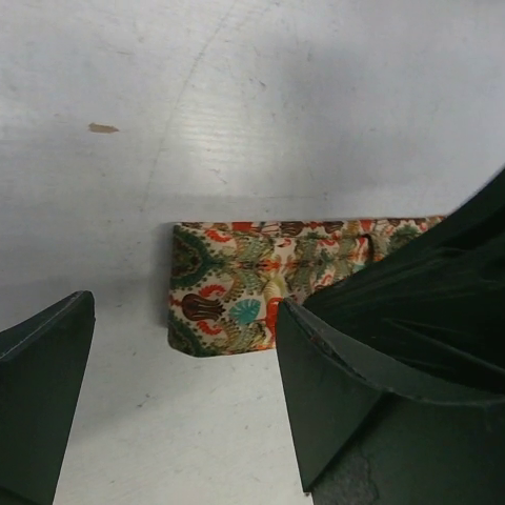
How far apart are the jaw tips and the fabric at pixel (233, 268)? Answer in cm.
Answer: 4 cm.
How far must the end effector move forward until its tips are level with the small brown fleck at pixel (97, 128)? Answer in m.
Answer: 0.06 m.
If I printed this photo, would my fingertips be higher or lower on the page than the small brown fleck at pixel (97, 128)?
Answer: Lower.
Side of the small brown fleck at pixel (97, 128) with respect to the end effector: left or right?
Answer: Left.
